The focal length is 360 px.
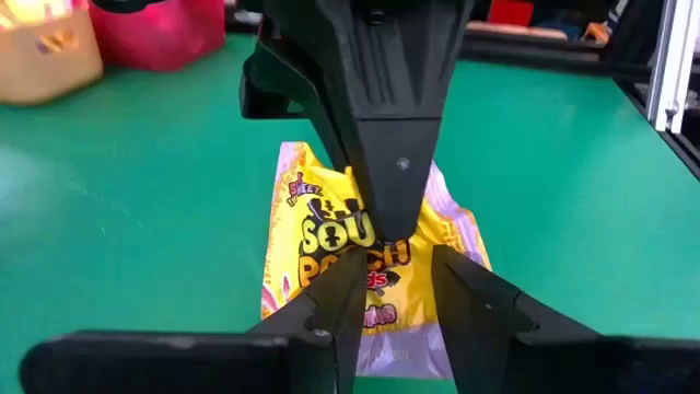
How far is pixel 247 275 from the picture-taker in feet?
0.577

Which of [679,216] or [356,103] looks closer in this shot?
[356,103]

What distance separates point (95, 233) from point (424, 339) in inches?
7.25

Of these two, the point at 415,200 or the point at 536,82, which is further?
the point at 536,82

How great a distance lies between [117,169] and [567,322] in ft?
0.865

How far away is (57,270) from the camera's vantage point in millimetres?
173

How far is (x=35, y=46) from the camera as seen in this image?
0.267 m

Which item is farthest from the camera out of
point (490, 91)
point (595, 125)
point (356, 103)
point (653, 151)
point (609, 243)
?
point (490, 91)

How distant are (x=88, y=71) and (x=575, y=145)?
1.384ft

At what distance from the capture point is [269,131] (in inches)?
10.83

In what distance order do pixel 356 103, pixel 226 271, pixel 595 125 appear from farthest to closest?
pixel 595 125, pixel 226 271, pixel 356 103

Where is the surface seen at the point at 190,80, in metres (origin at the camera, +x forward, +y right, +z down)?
(0.338, -0.156, -0.116)

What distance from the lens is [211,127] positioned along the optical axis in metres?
0.276

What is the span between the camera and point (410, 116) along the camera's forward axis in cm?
9.8

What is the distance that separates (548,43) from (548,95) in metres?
0.112

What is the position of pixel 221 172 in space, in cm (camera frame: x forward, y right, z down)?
(23.6, -8.8, -1.9)

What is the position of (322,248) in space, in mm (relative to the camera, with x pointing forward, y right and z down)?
(105, -9, 14)

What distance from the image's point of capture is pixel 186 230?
196 mm

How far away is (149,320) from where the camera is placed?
156 millimetres

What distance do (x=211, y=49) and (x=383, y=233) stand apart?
381 millimetres

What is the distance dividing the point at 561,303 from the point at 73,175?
29.6 cm

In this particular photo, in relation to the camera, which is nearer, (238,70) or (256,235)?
(256,235)

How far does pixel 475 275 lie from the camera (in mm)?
81
